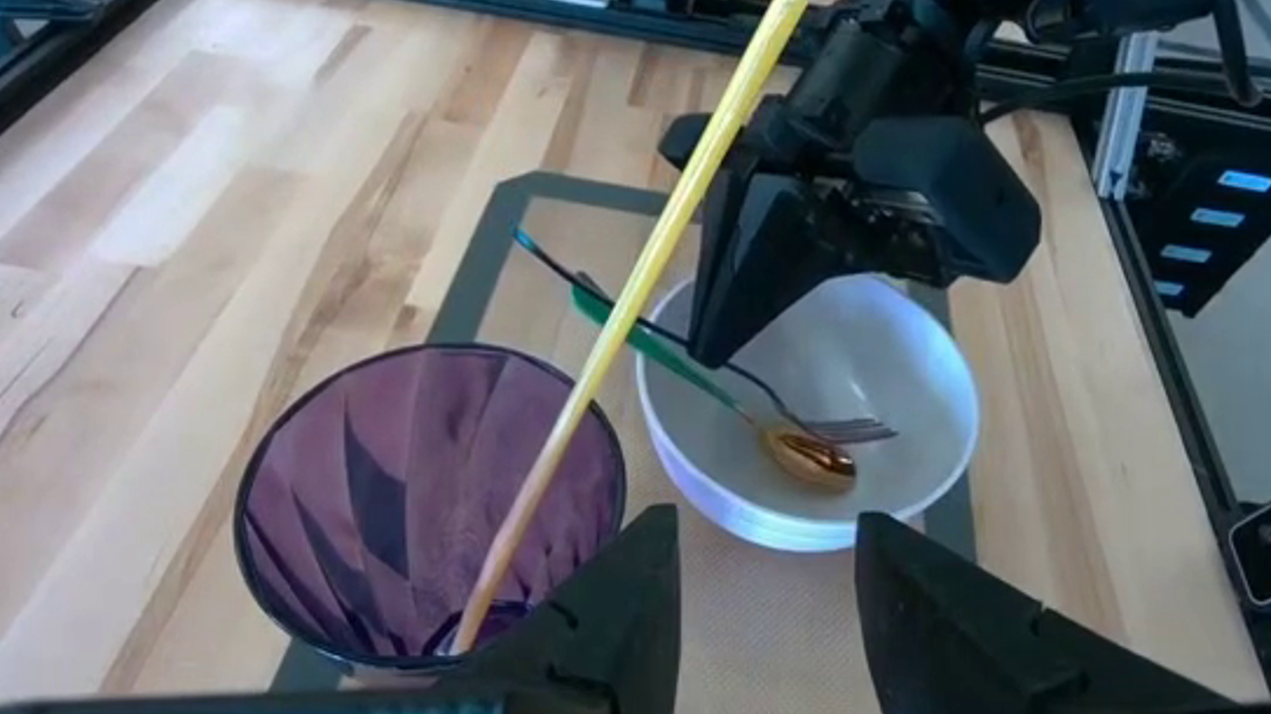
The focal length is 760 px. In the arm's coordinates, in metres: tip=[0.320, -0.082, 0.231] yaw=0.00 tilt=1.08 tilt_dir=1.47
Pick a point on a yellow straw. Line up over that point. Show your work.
Yellow straw: at (635, 298)
Going straight down, the gripper lands: below the picture
Offset right in the picture ≈ -0.024 m
Offset up in the picture ≈ 0.081 m
Picture right, in the arm's axes = (cos(yaw), sin(yaw)) = (cos(0.00), sin(0.00)) = (1.000, 0.000)
Picture up, in the arm's axes = (-sin(yaw), cos(yaw)) = (0.000, 1.000)
Move = offset right * picture right + offset up * picture up = -0.024 * (1.000, 0.000) + 0.081 * (0.000, 1.000) = (-0.024, 0.081) m
Goal = tip + move = (0.320, -0.082) + (-0.024, 0.081) = (0.296, -0.001) m
Length of the move = sqrt((-0.024)^2 + 0.081^2) = 0.084 m
Lined up before moving (within 0.02 m)? 0.084 >= 0.02, so no
